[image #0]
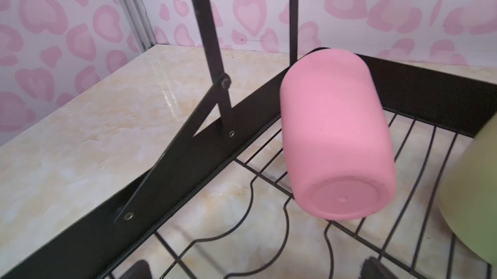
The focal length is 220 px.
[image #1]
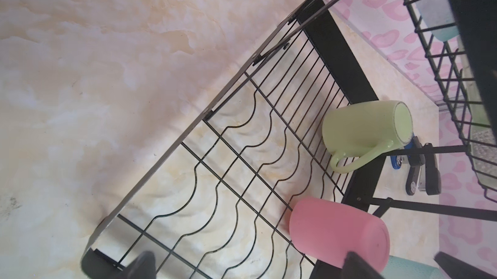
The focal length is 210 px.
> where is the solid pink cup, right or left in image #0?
right
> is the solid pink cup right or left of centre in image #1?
right
